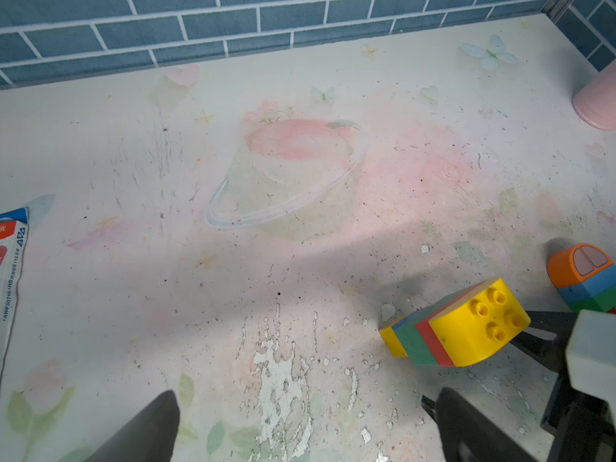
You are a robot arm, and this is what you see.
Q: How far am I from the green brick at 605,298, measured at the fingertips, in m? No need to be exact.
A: 0.42 m.
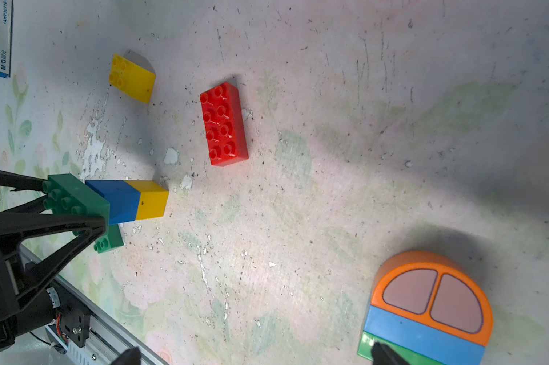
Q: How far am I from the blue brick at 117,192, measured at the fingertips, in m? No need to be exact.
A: 0.21 m.
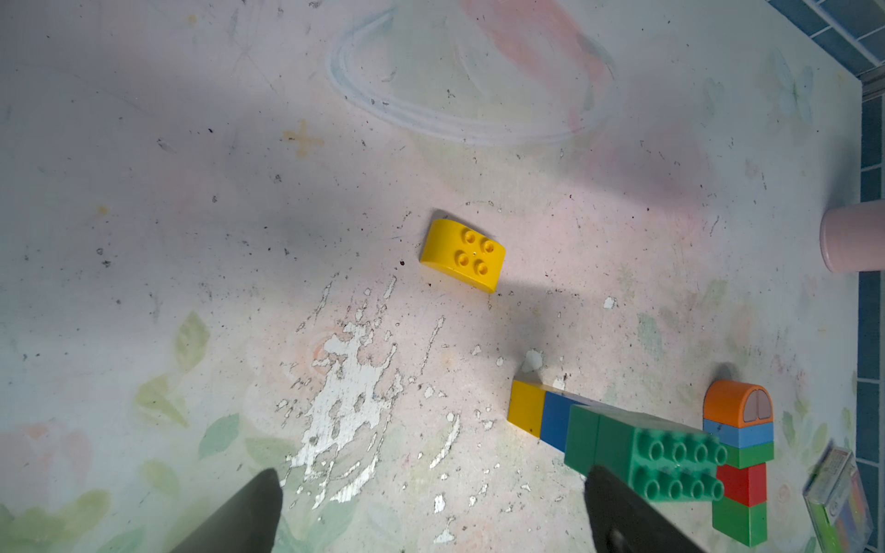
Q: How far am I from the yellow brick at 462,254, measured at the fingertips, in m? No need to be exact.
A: 0.14 m.
